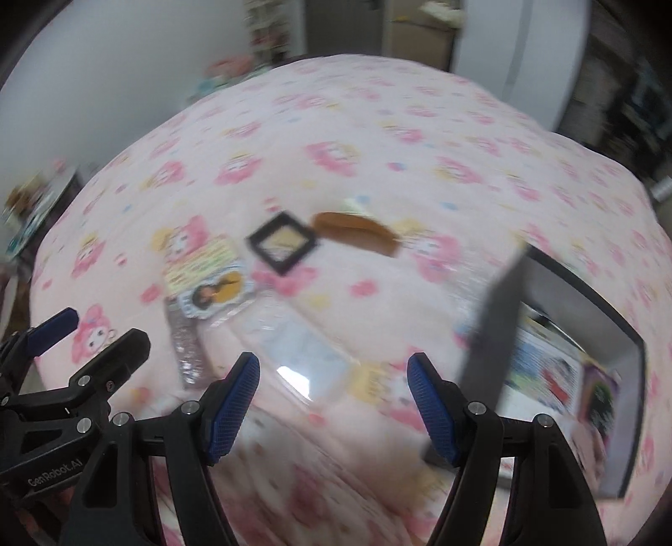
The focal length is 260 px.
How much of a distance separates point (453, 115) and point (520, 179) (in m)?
0.28

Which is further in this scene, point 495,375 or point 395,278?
point 395,278

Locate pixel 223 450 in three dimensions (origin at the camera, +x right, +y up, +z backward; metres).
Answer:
(-0.035, -0.053, -0.066)

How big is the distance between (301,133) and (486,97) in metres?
0.79

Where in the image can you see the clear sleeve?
[303, 349]

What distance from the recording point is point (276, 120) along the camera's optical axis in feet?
1.44

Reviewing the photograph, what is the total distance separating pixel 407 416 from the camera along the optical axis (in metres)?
0.23

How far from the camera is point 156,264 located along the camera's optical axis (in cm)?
30.4

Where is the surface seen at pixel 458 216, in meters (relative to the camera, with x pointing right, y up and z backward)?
(0.195, 0.109, -0.355)

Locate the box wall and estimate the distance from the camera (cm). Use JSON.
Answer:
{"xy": [496, 328], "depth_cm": 21.4}

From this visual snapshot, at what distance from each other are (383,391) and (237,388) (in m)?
0.19

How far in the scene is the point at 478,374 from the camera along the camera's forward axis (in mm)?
202

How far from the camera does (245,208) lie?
13.77 inches

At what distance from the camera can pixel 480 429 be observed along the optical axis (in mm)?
60

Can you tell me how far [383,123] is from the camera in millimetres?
487

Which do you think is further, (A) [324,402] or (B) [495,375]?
(A) [324,402]

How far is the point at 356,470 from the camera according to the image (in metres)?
0.20

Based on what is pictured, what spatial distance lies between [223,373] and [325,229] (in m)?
0.22

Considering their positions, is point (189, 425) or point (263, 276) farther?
point (263, 276)
